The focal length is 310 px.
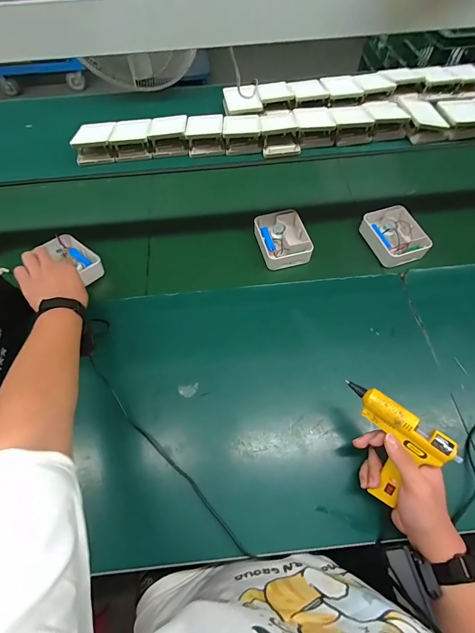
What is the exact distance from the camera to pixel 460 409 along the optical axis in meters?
0.509

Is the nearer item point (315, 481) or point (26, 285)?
point (315, 481)

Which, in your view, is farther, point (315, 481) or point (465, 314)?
point (465, 314)

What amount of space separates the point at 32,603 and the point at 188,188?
86.1 cm

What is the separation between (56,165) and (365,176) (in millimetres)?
1076

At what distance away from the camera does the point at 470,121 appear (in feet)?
2.810

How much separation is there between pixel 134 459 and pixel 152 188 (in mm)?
695

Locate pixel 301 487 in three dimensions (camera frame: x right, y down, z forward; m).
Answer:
(0.097, 0.258, 0.466)

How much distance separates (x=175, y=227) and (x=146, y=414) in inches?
20.08

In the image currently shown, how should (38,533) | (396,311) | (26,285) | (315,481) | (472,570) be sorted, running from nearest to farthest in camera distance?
(38,533)
(472,570)
(315,481)
(26,285)
(396,311)

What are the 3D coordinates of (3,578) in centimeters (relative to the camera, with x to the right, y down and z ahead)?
(-15.9, 17.8, 21.0)

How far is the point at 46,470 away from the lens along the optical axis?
286mm

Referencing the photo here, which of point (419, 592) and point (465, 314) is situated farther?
point (465, 314)

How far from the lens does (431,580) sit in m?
0.362

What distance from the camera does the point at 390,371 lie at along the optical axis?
0.544 meters

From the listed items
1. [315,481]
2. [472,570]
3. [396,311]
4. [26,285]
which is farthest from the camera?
[396,311]

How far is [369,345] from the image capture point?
569 millimetres

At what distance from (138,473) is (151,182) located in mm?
736

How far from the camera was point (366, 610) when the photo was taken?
31.9 centimetres

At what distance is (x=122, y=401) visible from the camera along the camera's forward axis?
0.546m

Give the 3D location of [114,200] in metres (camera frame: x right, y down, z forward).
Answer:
(-0.350, -0.330, 0.878)

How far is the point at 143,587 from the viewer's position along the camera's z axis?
529mm

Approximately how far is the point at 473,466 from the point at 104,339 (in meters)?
0.639
